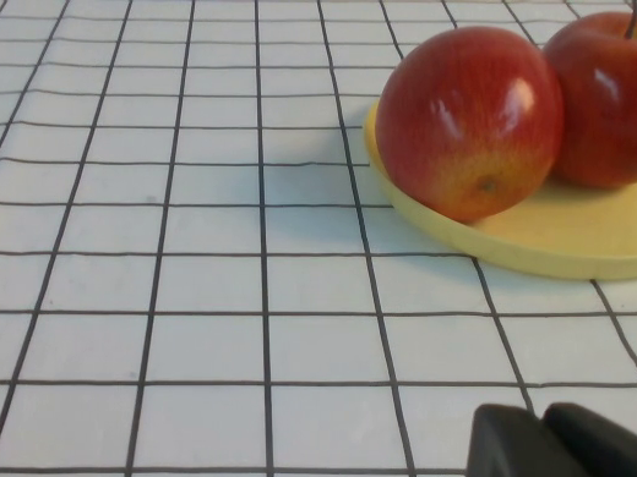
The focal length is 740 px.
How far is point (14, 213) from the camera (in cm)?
36.6
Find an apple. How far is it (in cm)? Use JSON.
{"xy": [469, 110], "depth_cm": 30.7}
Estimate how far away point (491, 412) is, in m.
0.11
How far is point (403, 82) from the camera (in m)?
0.33
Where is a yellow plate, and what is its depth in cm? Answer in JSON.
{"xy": [567, 232], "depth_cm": 34.7}
